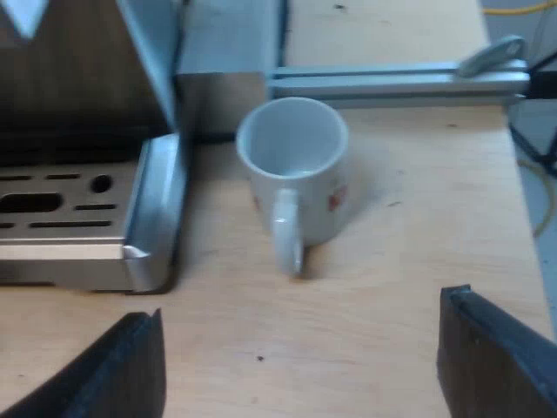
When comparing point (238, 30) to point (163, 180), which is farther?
point (238, 30)

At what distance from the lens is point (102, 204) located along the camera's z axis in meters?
0.420

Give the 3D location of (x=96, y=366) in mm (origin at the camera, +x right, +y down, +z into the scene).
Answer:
(-29, 23, 83)

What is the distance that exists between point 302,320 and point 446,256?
12.7 cm

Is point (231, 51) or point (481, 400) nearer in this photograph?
point (481, 400)

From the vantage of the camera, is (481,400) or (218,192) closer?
(481,400)

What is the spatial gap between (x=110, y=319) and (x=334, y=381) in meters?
0.183

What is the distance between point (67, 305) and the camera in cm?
43.6

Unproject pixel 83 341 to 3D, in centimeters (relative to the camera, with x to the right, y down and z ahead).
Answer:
(-15.8, 9.6, 41.7)

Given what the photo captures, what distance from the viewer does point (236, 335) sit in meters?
0.407

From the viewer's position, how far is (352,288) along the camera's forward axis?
0.420 meters

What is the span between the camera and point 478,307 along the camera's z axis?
0.327 ft

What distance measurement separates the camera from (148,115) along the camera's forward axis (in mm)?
449

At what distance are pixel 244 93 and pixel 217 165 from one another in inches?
2.91

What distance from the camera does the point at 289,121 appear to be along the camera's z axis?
42.4cm

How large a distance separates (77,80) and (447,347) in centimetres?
39.4

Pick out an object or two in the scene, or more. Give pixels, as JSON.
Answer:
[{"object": "mug", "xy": [294, 174]}]

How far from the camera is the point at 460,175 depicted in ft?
1.547
